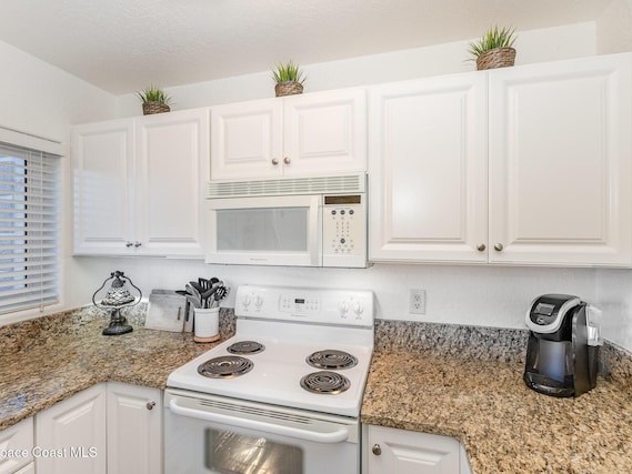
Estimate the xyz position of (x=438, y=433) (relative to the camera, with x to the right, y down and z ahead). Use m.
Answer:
(0.39, 0.64, 1.07)

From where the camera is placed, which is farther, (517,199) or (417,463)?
(517,199)

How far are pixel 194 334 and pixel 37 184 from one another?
1.26 meters

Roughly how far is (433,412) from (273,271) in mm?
1108

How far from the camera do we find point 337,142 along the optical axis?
1.51 m

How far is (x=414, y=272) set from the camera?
1.74 metres

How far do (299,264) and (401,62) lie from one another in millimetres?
1211

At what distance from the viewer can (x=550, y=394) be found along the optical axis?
1.25m

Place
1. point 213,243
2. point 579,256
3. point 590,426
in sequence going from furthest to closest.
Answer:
point 213,243
point 579,256
point 590,426

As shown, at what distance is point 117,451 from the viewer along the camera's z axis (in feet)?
4.70

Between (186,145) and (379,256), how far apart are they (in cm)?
117

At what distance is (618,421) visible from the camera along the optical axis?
1.08 meters

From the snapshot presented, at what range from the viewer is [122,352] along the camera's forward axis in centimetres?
165

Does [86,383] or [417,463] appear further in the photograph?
[86,383]

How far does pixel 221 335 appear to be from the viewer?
1.94 metres

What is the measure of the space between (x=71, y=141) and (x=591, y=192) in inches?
105

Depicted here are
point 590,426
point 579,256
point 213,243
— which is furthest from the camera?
point 213,243

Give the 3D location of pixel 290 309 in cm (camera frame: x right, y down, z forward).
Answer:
(-15, 40, 180)

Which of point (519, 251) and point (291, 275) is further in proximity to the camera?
point (291, 275)

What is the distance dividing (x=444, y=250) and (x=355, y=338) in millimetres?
657

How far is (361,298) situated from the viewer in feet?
5.60

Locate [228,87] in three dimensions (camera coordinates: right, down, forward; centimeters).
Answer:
(-55, -94, 202)

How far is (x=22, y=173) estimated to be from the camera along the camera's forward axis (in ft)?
5.72
